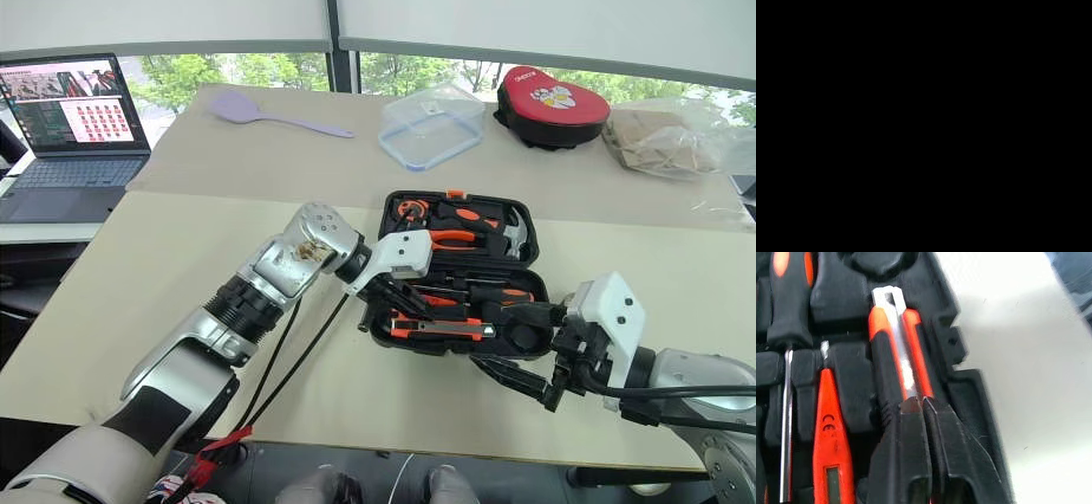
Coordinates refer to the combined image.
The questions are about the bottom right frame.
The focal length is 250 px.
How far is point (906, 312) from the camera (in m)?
0.147
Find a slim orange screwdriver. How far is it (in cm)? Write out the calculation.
Location: (832, 448)
Endpoints: (815, 443), (847, 441)
Size in pixels = sqrt((847 - 815)^2 + (443 - 441)^2) = 32 px
Actual size: about 1.5 cm
Distance = focal length * actual size / size in pixels = 250 * 1.5 / 32 = 11.7 cm
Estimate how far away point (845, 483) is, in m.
0.110
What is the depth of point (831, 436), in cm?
11.8
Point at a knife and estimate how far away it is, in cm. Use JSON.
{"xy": [894, 354], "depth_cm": 13.3}
